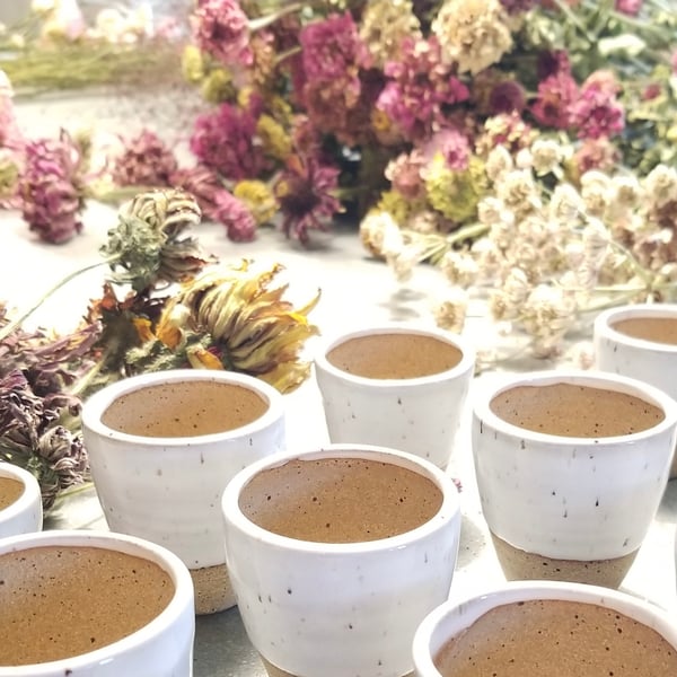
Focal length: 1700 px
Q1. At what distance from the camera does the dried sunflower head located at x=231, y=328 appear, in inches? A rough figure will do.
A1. 29

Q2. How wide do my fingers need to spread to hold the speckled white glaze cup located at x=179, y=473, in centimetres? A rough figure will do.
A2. 7

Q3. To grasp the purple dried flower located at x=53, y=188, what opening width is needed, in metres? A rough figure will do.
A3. 0.04

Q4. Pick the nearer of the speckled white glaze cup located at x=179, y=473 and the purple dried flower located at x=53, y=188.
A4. speckled white glaze cup

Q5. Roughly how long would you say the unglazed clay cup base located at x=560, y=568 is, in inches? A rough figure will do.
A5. 2

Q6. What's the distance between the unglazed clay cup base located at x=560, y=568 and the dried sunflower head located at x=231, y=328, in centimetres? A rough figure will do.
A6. 19

